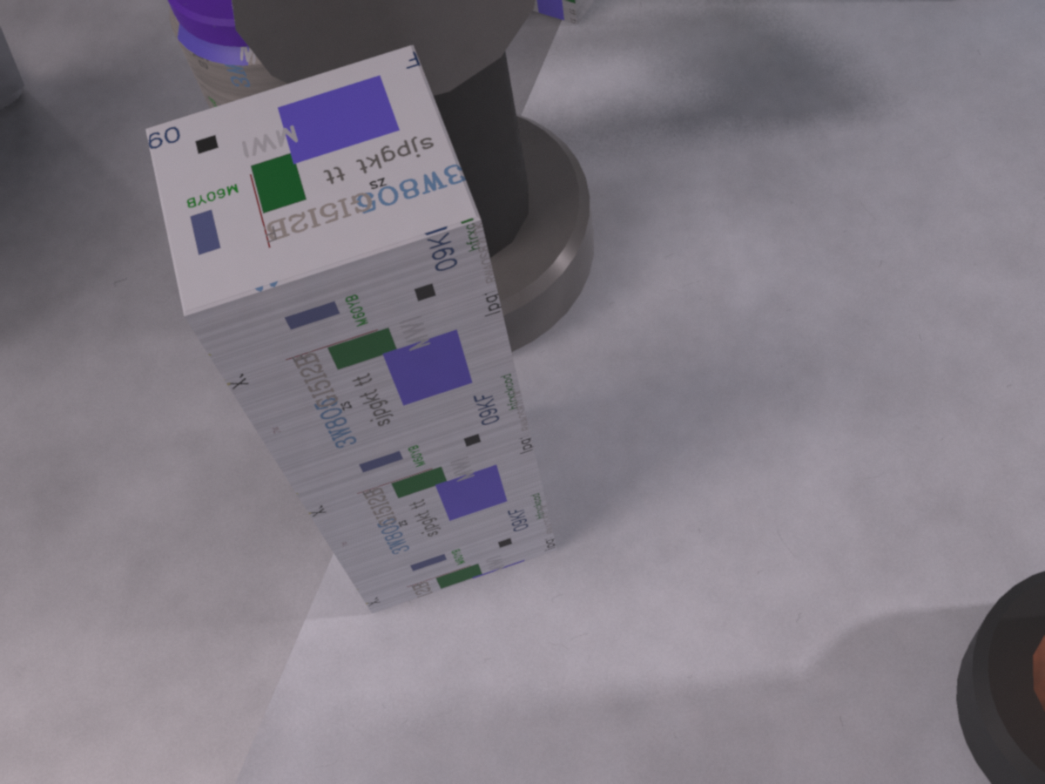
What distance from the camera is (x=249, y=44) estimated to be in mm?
355

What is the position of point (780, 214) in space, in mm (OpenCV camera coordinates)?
(111, -76, 528)

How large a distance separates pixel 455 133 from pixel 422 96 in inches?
4.53

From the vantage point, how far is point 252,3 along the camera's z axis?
13.50 inches

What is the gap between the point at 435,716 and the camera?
1.425ft

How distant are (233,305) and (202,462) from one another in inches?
8.89

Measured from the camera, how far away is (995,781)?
0.394m

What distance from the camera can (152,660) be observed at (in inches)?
18.02

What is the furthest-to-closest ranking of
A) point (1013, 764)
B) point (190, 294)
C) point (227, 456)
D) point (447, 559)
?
point (227, 456), point (447, 559), point (1013, 764), point (190, 294)

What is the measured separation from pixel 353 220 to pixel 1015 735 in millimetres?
255

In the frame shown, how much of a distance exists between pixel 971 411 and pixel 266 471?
27.8cm

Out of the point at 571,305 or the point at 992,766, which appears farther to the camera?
the point at 571,305

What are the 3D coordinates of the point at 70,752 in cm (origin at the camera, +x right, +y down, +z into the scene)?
(-16.4, 13.1, 44.4)

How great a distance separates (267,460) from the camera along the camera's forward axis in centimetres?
49.6

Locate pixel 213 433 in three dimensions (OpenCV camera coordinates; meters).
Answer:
(-0.127, 0.017, 0.505)

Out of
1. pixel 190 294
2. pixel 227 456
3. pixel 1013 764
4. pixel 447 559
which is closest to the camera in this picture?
pixel 190 294

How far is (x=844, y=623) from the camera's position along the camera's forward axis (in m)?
0.434

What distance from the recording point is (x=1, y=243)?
57.2 cm

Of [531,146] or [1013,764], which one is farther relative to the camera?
[531,146]

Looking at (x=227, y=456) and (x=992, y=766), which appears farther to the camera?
(x=227, y=456)

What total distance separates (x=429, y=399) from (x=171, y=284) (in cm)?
24.5

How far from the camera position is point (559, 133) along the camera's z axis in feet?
1.856

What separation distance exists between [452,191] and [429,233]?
1.3 centimetres
